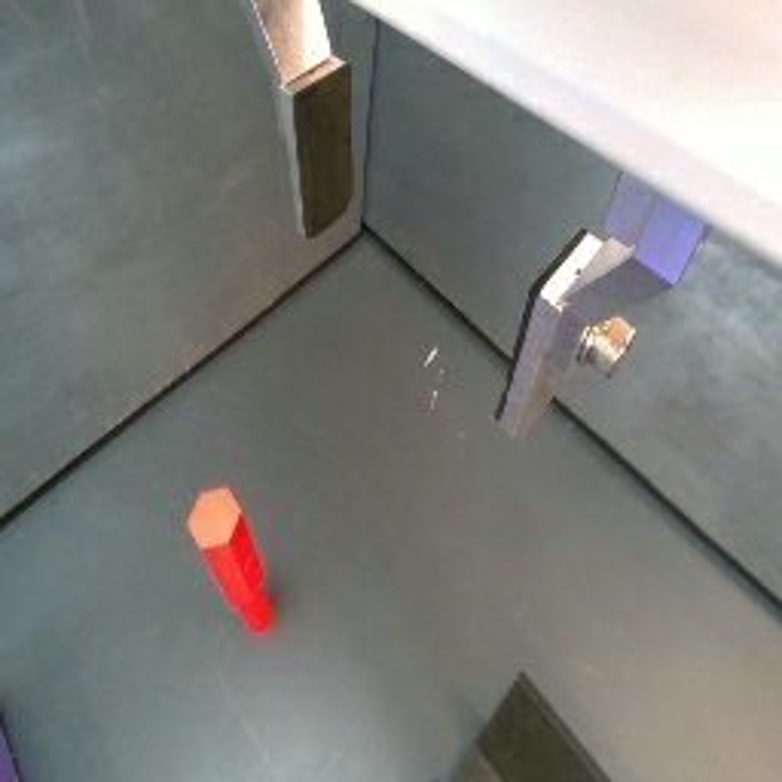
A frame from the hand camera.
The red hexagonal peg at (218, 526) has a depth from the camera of 0.200 metres.
